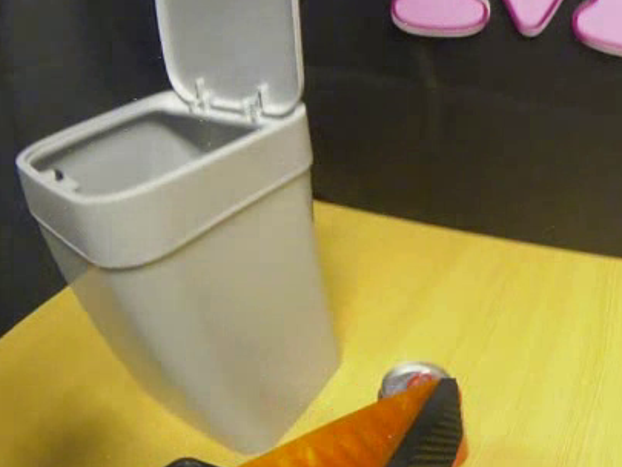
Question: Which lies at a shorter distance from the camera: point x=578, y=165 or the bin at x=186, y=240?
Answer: bin at x=186, y=240

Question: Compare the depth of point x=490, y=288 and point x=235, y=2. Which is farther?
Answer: point x=490, y=288

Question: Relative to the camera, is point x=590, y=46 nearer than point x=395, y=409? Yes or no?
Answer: No.

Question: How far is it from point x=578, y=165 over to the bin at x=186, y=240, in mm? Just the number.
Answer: 432

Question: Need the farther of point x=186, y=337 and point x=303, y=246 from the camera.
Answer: point x=303, y=246

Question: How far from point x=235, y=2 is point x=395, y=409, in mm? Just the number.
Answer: 359

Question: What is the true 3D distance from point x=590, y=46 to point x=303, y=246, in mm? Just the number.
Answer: 349

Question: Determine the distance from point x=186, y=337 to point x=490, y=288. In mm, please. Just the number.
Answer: 382

